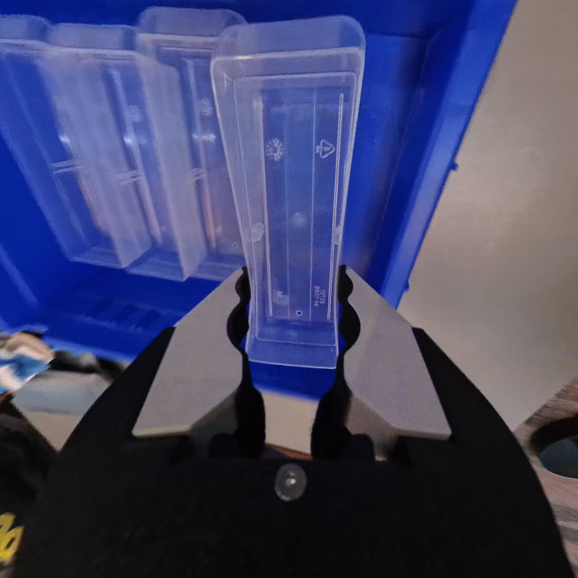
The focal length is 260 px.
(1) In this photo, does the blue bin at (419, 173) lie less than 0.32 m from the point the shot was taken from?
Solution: yes
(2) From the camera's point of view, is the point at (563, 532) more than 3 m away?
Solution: no
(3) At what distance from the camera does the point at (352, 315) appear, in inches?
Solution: 3.9 in
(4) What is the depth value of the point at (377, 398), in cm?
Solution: 6.8 cm
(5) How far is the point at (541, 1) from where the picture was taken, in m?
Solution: 0.131 m
